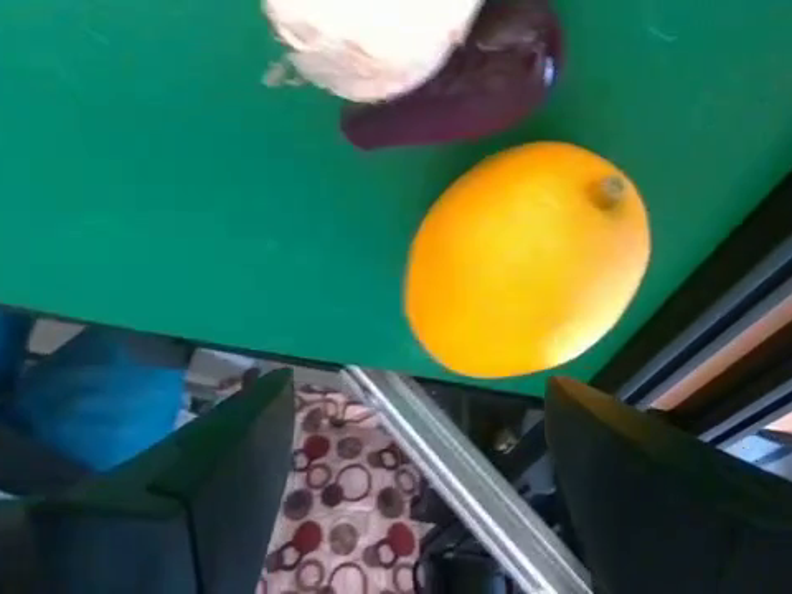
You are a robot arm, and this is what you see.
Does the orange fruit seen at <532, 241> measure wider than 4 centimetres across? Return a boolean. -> True
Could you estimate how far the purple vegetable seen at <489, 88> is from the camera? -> The depth of the purple vegetable seen at <489, 88> is 11.2 centimetres.
